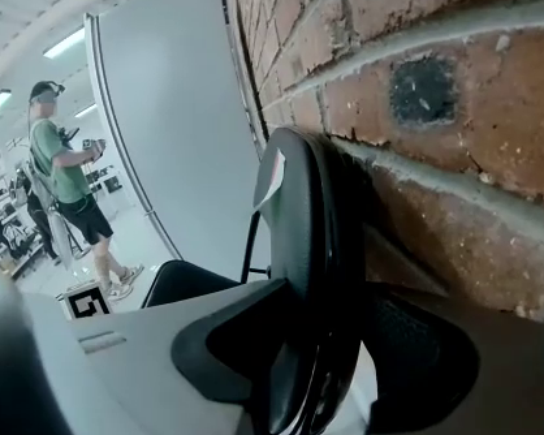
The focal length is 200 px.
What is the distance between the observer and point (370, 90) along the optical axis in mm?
79

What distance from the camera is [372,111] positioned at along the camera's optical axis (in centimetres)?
8.4

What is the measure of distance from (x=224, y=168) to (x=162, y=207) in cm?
31.2

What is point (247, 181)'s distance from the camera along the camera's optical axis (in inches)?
31.76

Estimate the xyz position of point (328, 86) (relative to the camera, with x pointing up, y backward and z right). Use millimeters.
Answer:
(99, -124, 39)

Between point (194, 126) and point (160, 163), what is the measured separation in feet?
0.632

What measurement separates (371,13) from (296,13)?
0.123 m

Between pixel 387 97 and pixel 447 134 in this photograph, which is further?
pixel 387 97

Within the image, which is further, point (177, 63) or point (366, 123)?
point (177, 63)

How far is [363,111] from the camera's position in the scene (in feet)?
0.305

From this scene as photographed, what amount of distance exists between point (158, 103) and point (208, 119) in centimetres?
19.7

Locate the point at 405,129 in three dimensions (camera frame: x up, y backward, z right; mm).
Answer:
(38, -67, 57)

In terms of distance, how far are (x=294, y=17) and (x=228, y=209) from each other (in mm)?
763

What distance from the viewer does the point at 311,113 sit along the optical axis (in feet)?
0.601

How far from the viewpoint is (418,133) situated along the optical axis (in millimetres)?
60

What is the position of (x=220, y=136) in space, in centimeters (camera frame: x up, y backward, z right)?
(29.5, -70.8, -20.2)

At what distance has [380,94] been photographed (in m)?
0.073

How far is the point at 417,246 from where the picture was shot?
0.289 ft

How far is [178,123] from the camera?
2.185 ft

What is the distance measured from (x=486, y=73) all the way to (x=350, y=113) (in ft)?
0.293

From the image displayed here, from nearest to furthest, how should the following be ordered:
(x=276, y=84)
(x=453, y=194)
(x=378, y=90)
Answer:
(x=453, y=194)
(x=378, y=90)
(x=276, y=84)

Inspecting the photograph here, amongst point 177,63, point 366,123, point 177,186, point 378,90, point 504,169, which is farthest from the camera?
point 177,186

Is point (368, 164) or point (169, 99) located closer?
point (368, 164)
